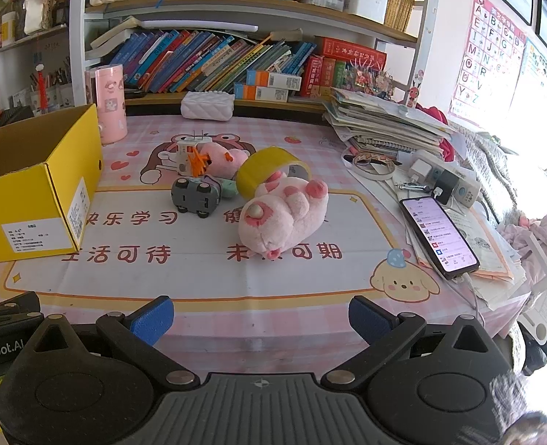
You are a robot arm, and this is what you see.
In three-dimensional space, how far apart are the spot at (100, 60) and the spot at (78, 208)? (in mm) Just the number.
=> 603
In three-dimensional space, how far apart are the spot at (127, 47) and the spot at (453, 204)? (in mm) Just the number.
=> 876
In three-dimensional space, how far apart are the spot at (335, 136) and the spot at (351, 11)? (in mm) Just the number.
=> 343
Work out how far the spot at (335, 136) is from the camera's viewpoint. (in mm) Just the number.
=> 639
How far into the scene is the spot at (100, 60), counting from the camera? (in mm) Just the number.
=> 562
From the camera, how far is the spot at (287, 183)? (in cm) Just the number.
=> 28.7
